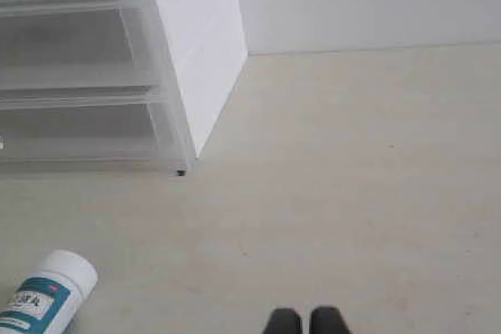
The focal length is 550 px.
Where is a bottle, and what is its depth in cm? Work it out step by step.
Location: (37, 311)
Opposite edges: (13, 295), (64, 332)
Size in the image = sqrt((64 - 13)^2 + (332 - 295)^2) = 63 px
Real size ≈ 3.7 cm
Depth = focal length * real size / size in the image = 550 * 3.7 / 63 = 32.3 cm
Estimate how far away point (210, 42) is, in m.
0.568
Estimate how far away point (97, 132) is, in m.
0.492
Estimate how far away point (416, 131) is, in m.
0.516
